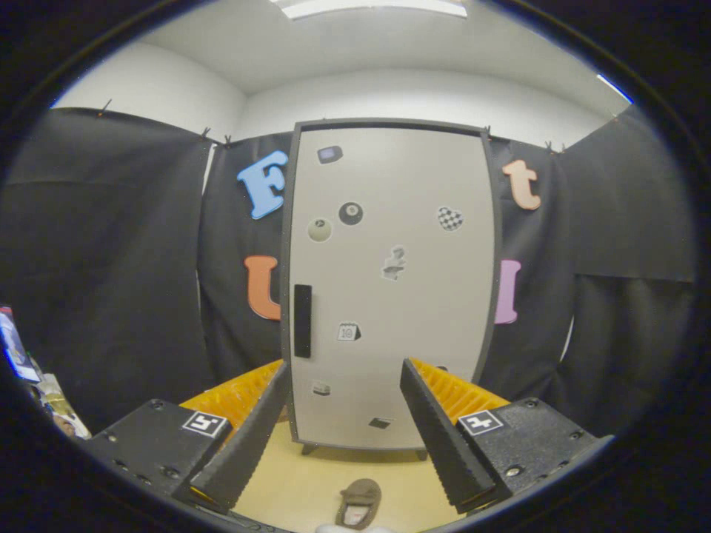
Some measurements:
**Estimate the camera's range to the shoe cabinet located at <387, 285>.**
39.7 centimeters

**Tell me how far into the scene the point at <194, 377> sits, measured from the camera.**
86.6 centimeters

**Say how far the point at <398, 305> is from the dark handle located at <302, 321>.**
17.0 centimeters

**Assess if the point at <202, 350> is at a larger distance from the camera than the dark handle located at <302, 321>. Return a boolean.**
true

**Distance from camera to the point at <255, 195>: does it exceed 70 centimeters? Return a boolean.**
true

